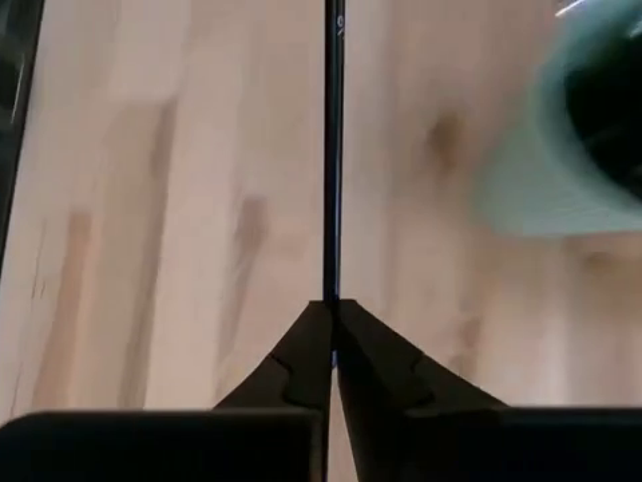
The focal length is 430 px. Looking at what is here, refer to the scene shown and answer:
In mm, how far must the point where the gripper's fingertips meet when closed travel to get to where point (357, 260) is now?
122

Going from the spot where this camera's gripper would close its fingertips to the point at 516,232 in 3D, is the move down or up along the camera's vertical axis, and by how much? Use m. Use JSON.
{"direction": "up", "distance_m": 0.023}

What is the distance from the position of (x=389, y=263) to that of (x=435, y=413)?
17.6 cm

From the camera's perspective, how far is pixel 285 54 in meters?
0.25

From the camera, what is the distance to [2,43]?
0.23 metres

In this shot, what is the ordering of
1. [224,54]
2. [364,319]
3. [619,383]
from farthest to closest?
[224,54] > [619,383] > [364,319]

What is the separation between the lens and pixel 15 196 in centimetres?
24.0

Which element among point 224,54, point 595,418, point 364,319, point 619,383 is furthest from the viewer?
point 224,54

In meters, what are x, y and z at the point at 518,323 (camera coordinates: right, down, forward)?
(0.099, 0.042, 0.224)

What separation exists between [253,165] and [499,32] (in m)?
0.15

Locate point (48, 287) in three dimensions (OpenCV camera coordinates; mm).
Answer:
(-152, 26, 232)

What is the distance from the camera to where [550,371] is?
220 millimetres

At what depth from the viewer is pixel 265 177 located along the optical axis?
0.778 feet

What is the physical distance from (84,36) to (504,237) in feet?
0.88

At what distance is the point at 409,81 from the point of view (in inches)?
9.53

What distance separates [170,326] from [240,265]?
0.05 metres

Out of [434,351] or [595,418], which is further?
[434,351]

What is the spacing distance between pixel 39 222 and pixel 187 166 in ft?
0.30

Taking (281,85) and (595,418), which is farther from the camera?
(281,85)

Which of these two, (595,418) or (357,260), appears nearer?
(595,418)

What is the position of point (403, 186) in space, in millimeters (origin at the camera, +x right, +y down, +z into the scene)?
(44, -29, 234)

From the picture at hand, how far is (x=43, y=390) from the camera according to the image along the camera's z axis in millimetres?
225

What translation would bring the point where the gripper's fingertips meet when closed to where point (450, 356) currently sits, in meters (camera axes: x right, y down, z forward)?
(0.061, 0.040, 0.113)

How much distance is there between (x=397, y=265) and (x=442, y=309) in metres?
0.03

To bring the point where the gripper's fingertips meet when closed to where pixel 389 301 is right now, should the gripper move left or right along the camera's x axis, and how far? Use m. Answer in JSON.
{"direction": "right", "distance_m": 0.031}

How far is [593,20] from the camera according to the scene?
154mm

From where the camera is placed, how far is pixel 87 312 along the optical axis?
0.23m
